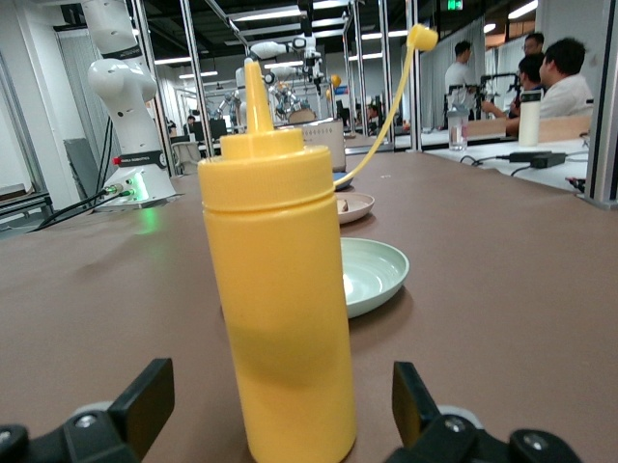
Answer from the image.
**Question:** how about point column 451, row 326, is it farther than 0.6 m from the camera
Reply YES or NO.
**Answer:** NO

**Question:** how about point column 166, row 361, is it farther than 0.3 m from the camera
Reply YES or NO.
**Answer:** NO

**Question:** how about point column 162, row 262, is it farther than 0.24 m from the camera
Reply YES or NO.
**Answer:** YES

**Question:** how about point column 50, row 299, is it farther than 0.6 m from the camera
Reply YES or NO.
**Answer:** NO

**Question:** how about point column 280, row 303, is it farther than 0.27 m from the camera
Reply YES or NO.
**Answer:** NO

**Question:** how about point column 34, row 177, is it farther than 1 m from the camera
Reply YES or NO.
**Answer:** YES

